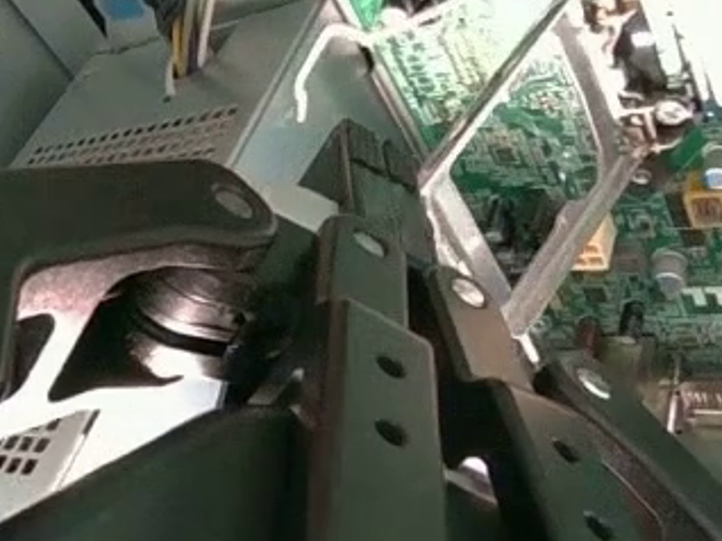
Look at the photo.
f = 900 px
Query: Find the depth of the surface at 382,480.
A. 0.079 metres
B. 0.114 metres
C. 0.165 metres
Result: A
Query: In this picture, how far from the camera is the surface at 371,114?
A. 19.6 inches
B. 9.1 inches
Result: B
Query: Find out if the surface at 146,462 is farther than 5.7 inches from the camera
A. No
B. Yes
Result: A
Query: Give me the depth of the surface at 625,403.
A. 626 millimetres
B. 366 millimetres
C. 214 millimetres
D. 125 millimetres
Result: D
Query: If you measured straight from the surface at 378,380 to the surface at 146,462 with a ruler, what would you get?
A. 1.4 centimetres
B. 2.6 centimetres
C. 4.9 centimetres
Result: B
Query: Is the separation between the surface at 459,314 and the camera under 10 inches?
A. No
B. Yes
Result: B
